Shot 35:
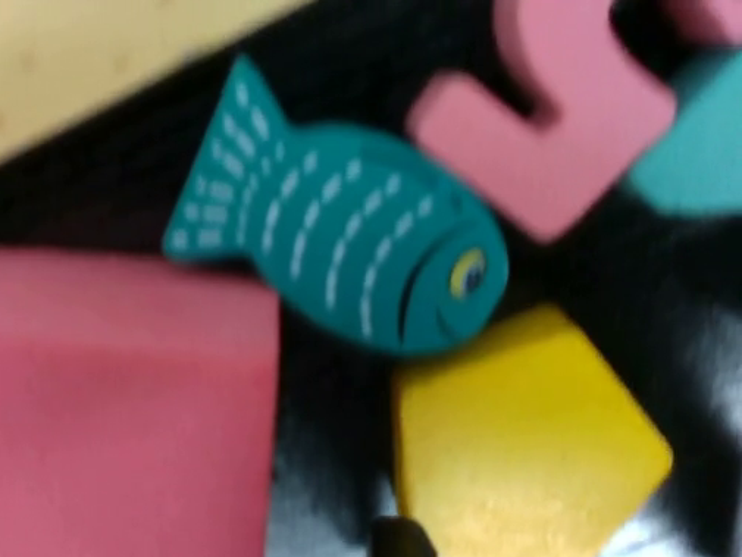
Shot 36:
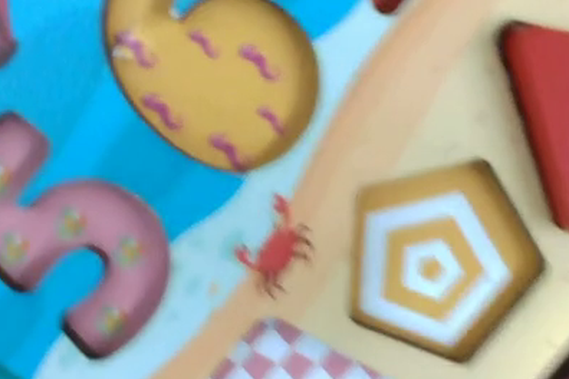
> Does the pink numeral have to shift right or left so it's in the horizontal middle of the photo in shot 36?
Right.
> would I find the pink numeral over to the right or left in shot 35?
Right.
